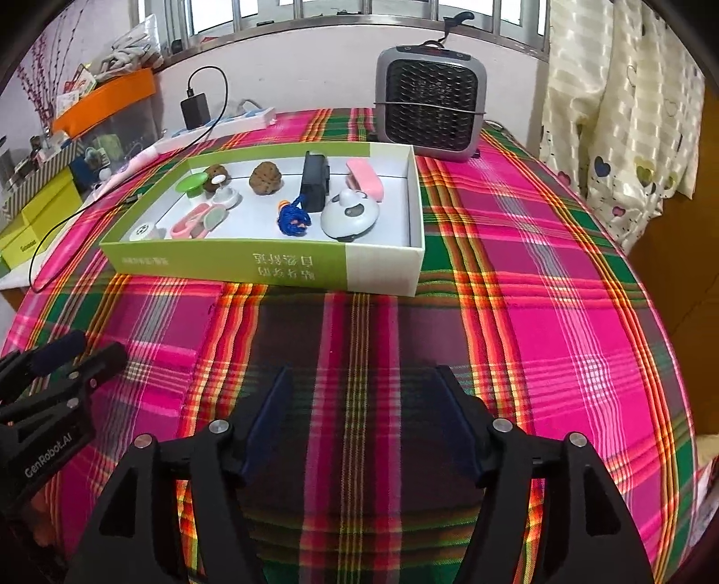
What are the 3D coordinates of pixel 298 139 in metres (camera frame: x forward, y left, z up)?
(0.326, 0.082, 0.222)

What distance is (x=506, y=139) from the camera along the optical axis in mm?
377

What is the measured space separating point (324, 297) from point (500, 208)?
180 mm

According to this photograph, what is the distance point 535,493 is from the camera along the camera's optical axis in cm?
8.2

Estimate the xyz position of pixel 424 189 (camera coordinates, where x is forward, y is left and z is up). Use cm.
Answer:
(22.8, -6.0, 10.0)

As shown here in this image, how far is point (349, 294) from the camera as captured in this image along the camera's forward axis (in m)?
0.153

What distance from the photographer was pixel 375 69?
423mm

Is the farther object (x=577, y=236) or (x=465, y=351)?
(x=577, y=236)

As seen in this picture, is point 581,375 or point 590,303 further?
point 590,303

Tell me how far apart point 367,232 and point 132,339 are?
6.97 inches

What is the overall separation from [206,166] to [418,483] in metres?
0.323

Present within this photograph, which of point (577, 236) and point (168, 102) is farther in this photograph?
point (168, 102)

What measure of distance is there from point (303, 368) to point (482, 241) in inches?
5.91

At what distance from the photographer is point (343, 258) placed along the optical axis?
0.134 metres

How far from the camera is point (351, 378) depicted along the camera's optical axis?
12.4cm

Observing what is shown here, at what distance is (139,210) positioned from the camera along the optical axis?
183mm

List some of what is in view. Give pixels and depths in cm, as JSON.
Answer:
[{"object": "green tray", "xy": [252, 263], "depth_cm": 14.3}, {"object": "walnut", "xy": [268, 179], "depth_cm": 20.7}]

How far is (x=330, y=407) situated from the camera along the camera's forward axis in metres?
0.115
